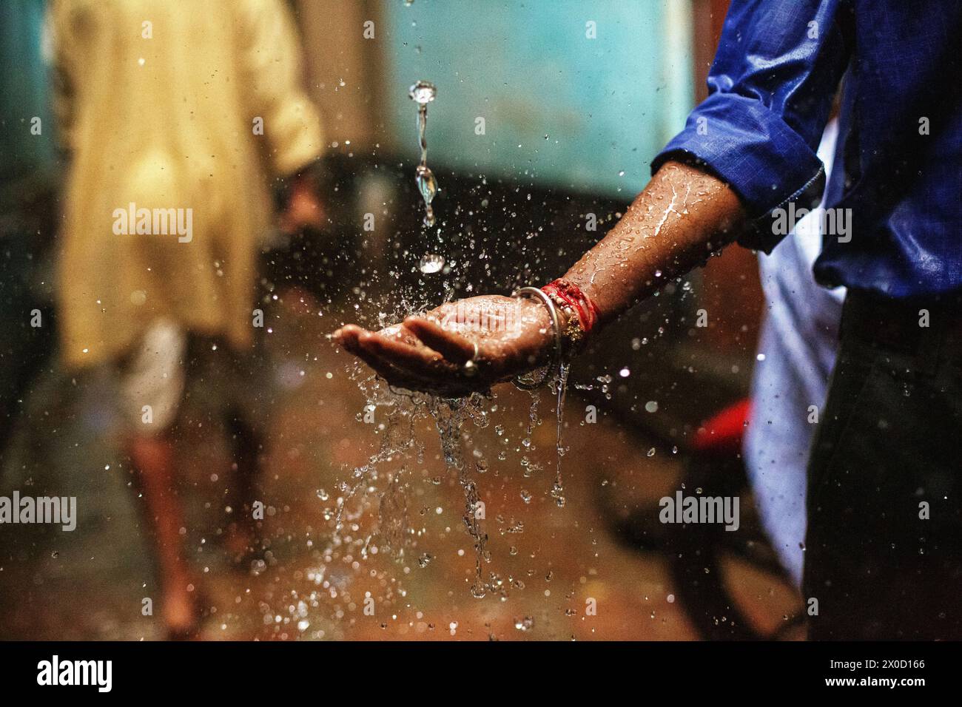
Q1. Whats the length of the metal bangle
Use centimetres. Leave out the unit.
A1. 7.2

